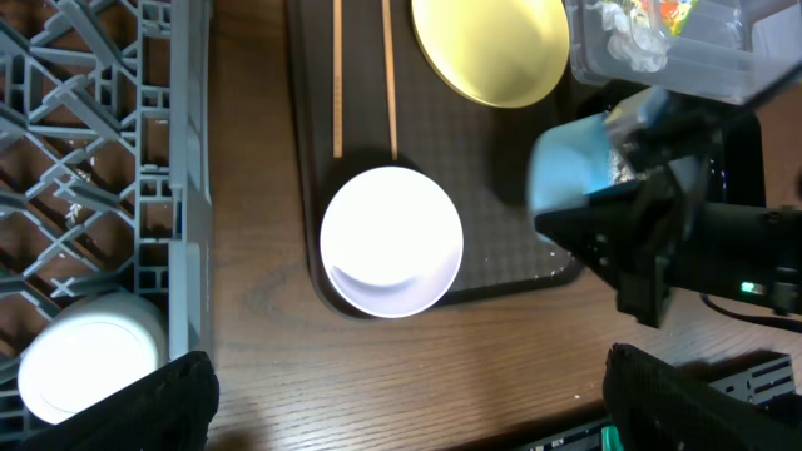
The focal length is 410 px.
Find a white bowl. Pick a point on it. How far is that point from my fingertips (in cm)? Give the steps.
Where the fingertips would meet: pixel (399, 370), depth ≈ 9.5 cm
White bowl: pixel (391, 229), depth ≈ 36.4 cm
Ahead = object depth - fingertip depth = 36.4 - 9.5 = 26.9 cm
Right of the fingertips ≈ -1.0 cm
Down from the fingertips ≈ -3.0 cm
Total distance = √(ahead² + right² + down²) = √(26.9² + (-1.0)² + (-3.0)²) = 27.1 cm
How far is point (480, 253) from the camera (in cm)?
40.4
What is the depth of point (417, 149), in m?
0.388
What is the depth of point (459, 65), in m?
0.409
